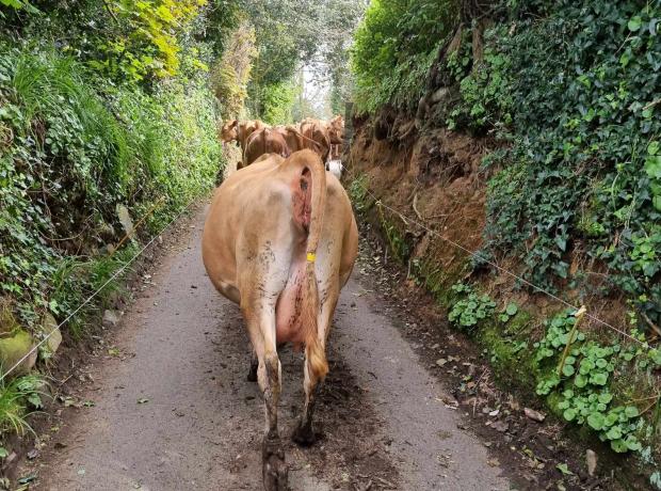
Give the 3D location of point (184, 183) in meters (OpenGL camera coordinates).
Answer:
(-2.91, 1.25, -10.16)

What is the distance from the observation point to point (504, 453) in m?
3.39

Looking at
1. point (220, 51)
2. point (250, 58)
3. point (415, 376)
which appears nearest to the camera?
point (415, 376)

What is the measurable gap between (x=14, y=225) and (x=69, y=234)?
102cm

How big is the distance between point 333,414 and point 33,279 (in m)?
2.48

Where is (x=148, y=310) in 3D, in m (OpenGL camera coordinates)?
(-1.95, -0.69, -5.46)

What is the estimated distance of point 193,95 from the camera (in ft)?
46.6

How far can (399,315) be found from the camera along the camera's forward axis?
570cm

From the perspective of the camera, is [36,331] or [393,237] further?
[393,237]

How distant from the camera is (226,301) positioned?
229 inches

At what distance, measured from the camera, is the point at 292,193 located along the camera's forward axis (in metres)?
3.09

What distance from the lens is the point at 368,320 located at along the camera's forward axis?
5.52 meters

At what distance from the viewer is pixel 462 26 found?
664 cm

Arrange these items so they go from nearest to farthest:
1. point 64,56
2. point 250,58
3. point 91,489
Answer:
point 91,489 → point 64,56 → point 250,58

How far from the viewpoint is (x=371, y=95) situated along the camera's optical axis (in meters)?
10.8

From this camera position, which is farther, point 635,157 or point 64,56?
point 64,56

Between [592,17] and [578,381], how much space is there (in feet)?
9.05

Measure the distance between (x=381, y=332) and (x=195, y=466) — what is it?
256 cm

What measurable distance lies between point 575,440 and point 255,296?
220 centimetres

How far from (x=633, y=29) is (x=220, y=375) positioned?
3.96 metres

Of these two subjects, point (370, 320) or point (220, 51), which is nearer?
point (370, 320)

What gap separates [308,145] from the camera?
6.88 m

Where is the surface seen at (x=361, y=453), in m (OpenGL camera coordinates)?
(0.20, -1.35, -3.31)
